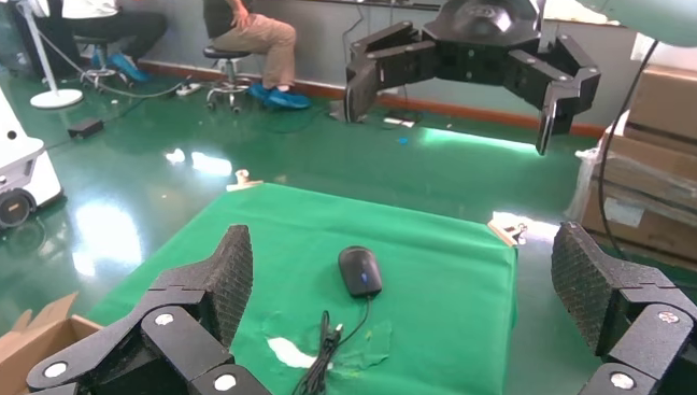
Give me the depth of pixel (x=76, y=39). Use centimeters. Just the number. 355.6
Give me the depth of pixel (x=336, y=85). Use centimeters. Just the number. 340.5
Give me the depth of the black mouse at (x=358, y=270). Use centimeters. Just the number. 72.8
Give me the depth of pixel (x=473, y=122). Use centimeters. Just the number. 323.3
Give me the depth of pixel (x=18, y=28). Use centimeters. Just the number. 356.2
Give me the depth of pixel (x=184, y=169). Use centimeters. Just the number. 265.2
